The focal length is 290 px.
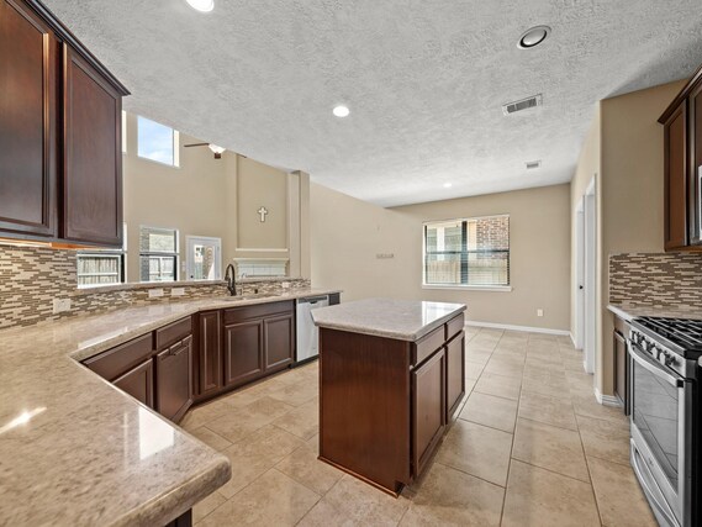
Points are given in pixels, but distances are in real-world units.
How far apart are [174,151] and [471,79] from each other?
7206mm

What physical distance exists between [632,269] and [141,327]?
11.6 feet

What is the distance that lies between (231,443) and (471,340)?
374 cm

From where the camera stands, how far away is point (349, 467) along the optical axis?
1.74 metres

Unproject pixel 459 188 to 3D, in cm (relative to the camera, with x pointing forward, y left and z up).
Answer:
(500, -185, 128)

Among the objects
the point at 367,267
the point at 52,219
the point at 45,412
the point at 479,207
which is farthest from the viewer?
the point at 367,267

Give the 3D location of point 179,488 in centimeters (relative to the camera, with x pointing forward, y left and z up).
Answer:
(47, 27, -35)

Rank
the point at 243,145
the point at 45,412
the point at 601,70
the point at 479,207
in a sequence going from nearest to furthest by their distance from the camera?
the point at 45,412 → the point at 601,70 → the point at 243,145 → the point at 479,207

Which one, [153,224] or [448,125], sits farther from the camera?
[153,224]

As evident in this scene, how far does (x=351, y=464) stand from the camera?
174 cm

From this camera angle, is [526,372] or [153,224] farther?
[153,224]

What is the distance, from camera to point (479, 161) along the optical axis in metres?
3.75

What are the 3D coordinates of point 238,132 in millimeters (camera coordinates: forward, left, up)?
(2954, 1121, 1309)

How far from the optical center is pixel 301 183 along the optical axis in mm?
4215

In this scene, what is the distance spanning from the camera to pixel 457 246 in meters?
5.85

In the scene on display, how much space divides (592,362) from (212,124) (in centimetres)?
459

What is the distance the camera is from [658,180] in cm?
227

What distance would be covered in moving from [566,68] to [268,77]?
209 cm

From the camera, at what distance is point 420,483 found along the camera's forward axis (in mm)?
1643

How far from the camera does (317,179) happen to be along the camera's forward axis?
457 centimetres

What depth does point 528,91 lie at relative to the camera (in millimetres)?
2303

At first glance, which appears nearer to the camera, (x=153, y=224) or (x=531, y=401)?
(x=531, y=401)

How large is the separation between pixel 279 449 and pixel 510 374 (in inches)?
100
